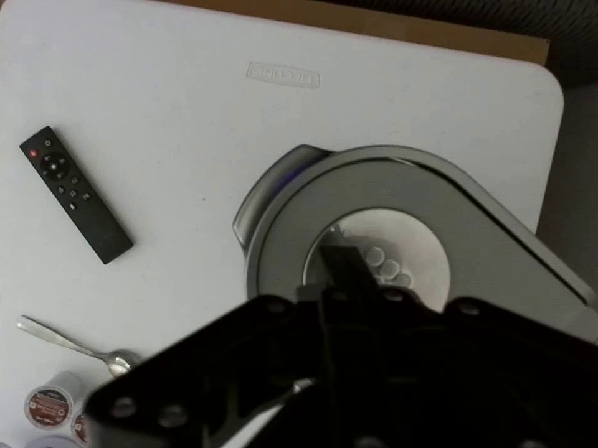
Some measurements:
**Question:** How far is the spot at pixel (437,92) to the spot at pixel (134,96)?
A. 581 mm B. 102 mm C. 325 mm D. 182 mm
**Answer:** C

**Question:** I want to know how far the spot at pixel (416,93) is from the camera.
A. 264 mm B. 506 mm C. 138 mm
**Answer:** B

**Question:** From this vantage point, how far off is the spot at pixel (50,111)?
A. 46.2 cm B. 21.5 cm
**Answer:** A

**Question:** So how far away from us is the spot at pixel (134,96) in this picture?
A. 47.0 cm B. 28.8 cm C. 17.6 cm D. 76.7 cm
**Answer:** A

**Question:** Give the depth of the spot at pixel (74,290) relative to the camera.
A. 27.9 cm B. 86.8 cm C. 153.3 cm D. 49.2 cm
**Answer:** D

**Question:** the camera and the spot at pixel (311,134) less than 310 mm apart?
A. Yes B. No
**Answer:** B

